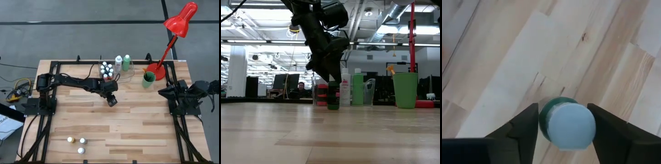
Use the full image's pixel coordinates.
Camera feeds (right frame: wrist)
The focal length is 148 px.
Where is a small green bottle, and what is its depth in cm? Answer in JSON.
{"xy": [566, 124], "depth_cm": 7.7}
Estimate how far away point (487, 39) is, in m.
0.177
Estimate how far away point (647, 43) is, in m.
0.204
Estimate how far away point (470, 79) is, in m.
0.170
